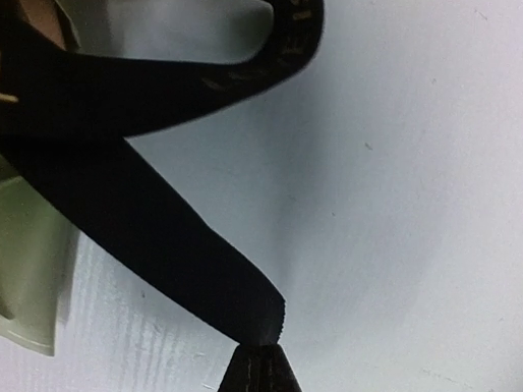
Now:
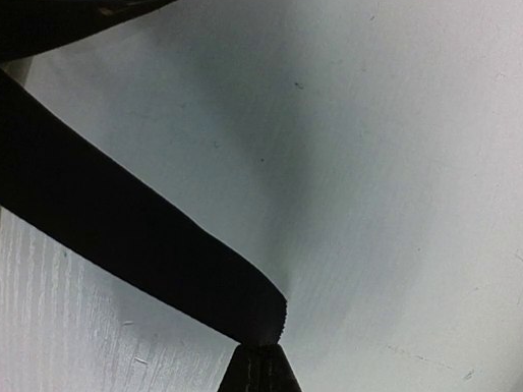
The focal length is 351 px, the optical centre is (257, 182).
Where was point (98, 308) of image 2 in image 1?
[173, 343]
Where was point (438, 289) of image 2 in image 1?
[470, 322]
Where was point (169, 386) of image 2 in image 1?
out of view
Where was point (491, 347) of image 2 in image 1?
[511, 371]
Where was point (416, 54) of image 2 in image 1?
[469, 115]
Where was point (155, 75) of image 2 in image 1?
[239, 135]
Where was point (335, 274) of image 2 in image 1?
[386, 312]
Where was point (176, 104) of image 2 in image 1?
[259, 163]
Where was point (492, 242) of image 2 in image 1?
[519, 280]
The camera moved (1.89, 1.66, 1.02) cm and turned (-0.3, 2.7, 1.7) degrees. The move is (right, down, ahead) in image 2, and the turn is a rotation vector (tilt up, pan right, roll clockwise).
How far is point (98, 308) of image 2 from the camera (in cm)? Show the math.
Match in image 1: (173, 343)
Lens distortion: too large to triangulate
Depth by eye ≈ 10.3 cm
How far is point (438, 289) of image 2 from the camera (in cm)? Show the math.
Match in image 1: (470, 322)
Lens distortion: too large to triangulate
Depth by eye ≈ 12.3 cm
